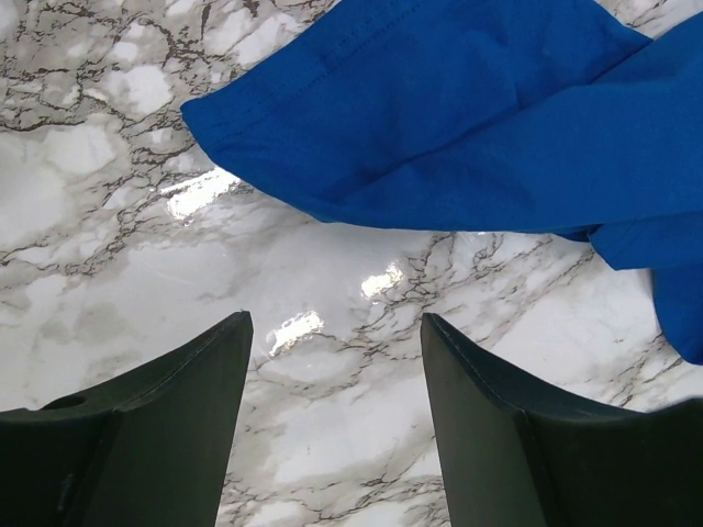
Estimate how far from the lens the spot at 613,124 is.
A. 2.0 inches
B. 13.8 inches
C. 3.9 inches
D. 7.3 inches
D. 7.3 inches

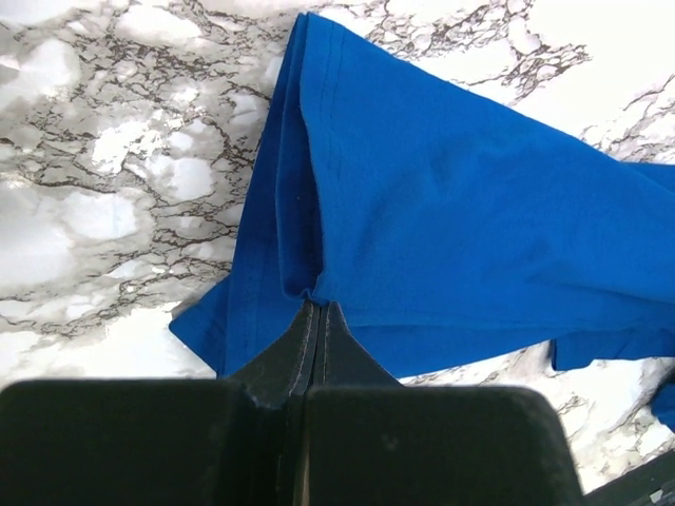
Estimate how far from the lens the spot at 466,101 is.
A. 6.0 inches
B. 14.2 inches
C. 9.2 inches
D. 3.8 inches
C. 9.2 inches

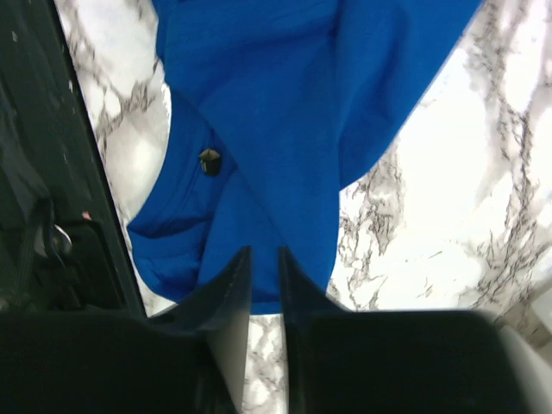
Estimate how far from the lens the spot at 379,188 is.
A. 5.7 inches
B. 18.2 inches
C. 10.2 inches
C. 10.2 inches

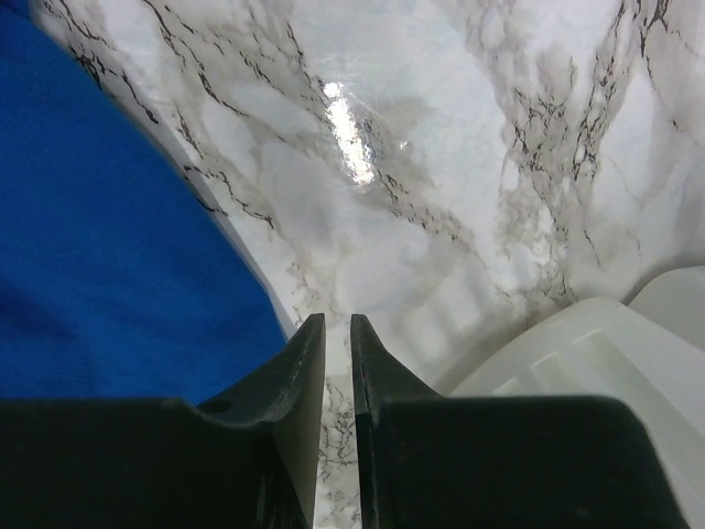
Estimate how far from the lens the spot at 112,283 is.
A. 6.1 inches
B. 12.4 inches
A. 6.1 inches

